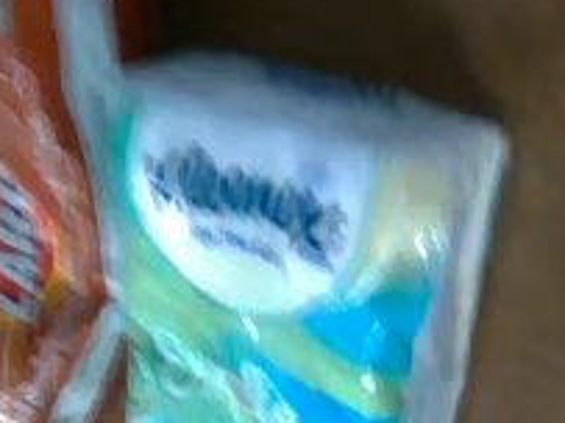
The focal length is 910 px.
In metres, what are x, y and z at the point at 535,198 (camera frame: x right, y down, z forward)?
(0.036, -0.002, 0.128)

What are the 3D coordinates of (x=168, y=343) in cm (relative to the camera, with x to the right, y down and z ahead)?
(-1.7, 2.0, 13.5)

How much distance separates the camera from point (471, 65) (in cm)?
12.7

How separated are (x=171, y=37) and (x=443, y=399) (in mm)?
74

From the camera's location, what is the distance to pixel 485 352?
13.9cm

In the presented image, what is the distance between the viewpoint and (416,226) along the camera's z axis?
0.11m

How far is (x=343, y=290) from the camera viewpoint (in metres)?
0.11

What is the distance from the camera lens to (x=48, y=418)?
0.15 metres

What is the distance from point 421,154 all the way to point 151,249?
4.1cm

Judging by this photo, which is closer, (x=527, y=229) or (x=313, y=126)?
(x=313, y=126)

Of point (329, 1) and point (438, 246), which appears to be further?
point (329, 1)

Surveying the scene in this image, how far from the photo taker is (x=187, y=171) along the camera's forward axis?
118 millimetres

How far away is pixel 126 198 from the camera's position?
127 mm

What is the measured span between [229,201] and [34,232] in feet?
0.14

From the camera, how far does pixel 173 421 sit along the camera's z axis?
14.1 centimetres

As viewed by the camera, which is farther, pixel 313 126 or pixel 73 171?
pixel 73 171

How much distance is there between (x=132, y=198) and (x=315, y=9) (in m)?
0.04

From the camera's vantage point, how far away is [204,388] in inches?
5.23

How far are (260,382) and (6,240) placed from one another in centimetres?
5.1

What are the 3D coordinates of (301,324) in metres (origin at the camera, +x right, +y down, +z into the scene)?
(0.003, 0.015, 0.115)

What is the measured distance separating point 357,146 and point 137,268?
4.3cm
